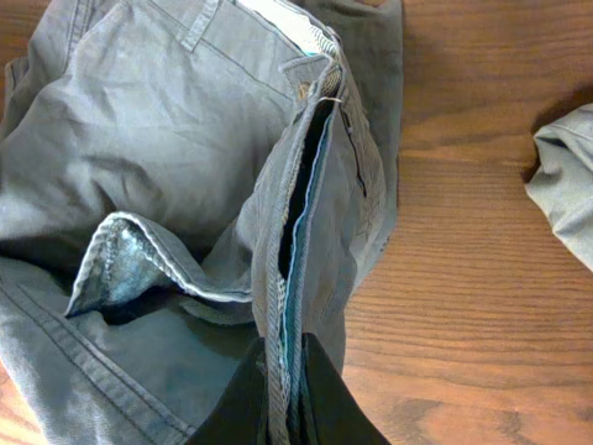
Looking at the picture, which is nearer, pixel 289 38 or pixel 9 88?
pixel 289 38

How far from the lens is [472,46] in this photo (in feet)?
1.013

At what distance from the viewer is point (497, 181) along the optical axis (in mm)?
305

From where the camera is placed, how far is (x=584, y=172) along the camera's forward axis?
27.4cm

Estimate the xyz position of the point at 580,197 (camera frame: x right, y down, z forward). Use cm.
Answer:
(19.1, -1.7, 27.5)

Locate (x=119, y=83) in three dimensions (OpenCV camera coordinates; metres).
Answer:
(-0.134, -0.105, 0.296)

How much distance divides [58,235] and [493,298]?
33.0 cm

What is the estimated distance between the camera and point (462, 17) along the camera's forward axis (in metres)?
0.310

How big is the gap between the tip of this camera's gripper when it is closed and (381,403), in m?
0.244

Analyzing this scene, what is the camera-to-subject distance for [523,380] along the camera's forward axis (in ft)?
0.986

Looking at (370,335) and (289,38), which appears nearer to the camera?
(289,38)

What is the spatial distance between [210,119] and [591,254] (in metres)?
0.281

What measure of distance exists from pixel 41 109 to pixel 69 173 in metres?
0.056

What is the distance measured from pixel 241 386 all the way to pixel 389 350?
25.8cm

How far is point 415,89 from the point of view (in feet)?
1.018

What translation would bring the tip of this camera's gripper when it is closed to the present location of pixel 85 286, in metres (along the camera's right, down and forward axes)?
(-0.144, 0.010, 0.180)

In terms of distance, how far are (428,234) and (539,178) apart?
8.5cm

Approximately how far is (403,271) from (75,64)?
296 mm

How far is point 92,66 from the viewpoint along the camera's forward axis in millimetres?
297

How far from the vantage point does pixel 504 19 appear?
308 mm

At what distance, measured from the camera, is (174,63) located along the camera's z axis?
0.963 ft

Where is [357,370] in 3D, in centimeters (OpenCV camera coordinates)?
(4.6, 11.2, 30.7)

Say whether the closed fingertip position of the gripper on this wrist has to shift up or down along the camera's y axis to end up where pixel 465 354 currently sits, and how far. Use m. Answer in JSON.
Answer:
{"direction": "down", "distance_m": 0.064}

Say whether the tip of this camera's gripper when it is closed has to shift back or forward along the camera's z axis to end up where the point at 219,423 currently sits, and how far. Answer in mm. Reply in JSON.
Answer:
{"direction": "back", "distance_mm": 35}
